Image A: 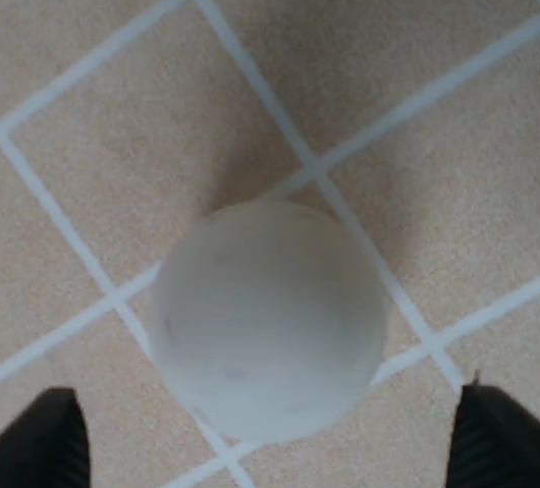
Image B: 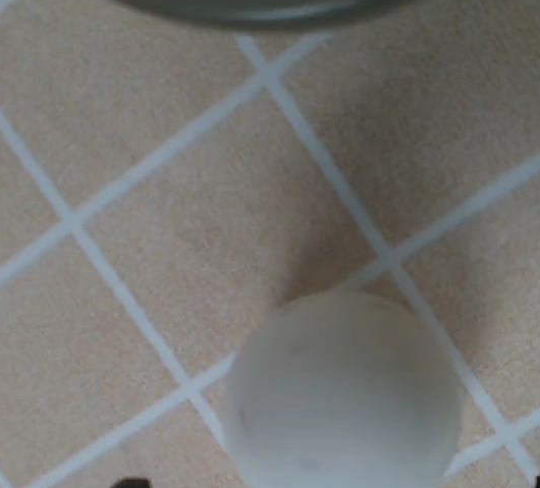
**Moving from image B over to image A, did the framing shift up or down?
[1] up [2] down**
2

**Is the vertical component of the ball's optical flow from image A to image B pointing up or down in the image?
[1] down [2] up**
1

